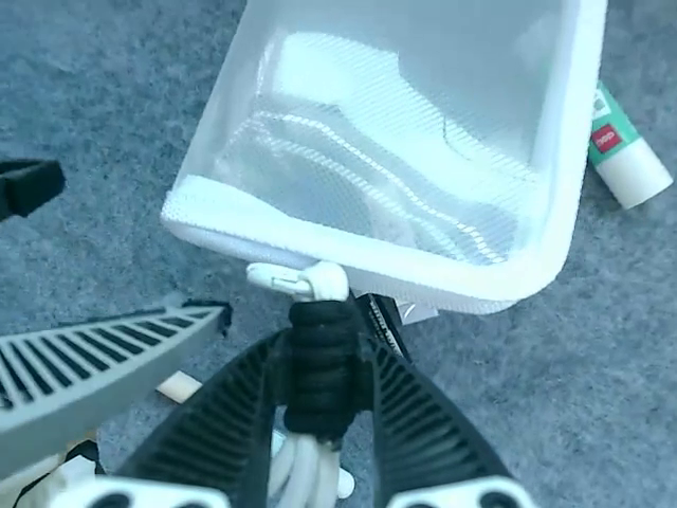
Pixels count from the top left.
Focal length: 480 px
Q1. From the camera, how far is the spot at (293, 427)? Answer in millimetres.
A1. ~117 mm

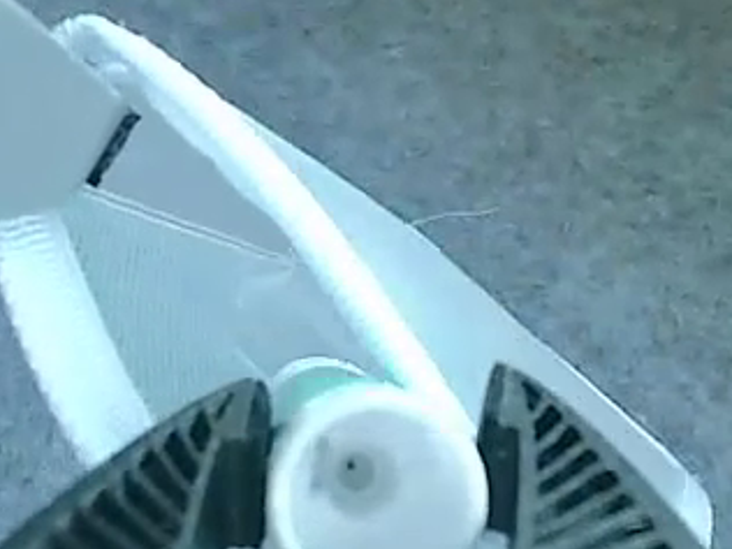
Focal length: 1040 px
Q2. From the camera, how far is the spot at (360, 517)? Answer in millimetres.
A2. ~121 mm

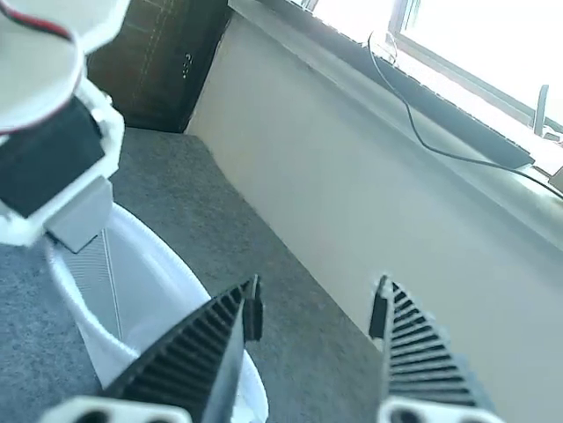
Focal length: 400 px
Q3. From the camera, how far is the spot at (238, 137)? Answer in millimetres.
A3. ~677 mm

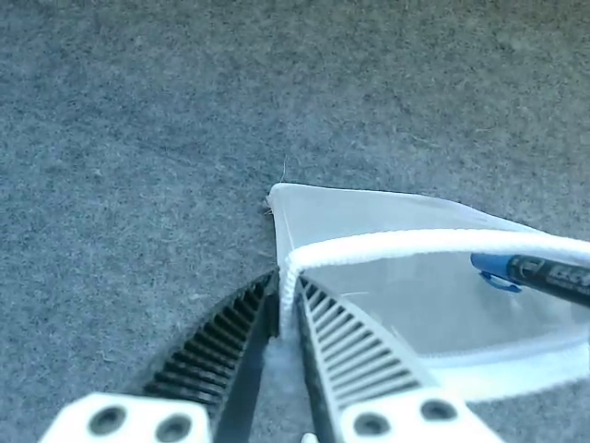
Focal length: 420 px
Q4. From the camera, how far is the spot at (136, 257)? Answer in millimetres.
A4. ~296 mm

